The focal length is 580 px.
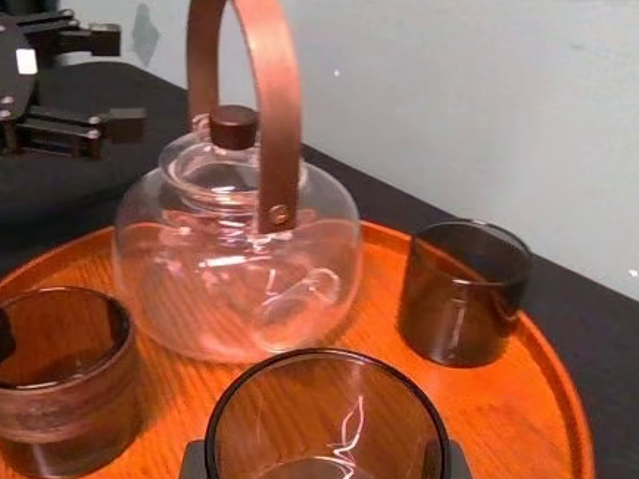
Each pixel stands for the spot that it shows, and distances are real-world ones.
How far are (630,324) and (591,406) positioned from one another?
89mm

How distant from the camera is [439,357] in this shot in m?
0.320

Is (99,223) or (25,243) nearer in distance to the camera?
(25,243)

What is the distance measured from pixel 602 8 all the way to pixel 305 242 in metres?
0.240

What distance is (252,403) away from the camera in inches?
7.15

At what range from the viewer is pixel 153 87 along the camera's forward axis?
28.74 inches

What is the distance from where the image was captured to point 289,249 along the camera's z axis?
0.285 metres

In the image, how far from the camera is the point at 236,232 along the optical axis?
28.3cm

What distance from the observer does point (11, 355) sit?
259 millimetres

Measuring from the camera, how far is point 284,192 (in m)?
0.262

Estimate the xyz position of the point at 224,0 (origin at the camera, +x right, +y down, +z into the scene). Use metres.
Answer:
(-0.047, -0.116, 0.291)

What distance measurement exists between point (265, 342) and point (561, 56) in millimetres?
273

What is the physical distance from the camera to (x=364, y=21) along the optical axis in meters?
0.504

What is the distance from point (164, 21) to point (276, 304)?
0.560m

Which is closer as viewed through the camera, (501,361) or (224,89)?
(501,361)

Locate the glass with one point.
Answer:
(327, 442)

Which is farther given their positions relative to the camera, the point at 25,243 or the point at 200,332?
the point at 25,243

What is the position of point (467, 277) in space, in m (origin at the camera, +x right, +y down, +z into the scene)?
(0.088, 0.023, 0.348)
